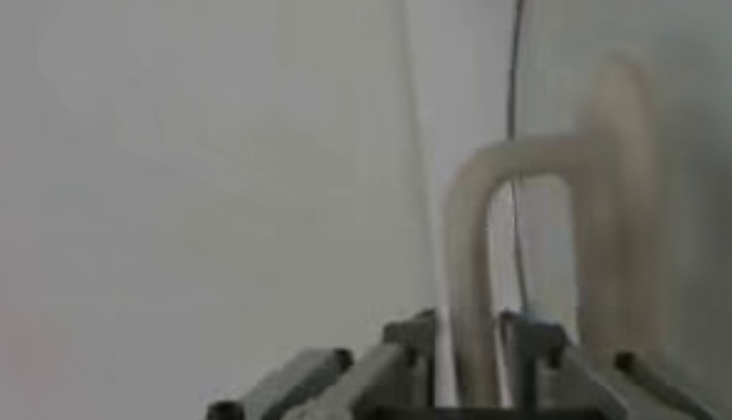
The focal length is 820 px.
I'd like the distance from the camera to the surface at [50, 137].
Maybe 51.0 centimeters.
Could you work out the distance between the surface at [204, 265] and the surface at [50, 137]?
~12.1 centimeters
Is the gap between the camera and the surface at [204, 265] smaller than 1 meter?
yes
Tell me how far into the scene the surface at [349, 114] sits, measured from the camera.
Around 52.9 centimeters.
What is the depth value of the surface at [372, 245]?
About 54.3 centimeters.
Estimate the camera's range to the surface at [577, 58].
It's 27.7 centimeters away.
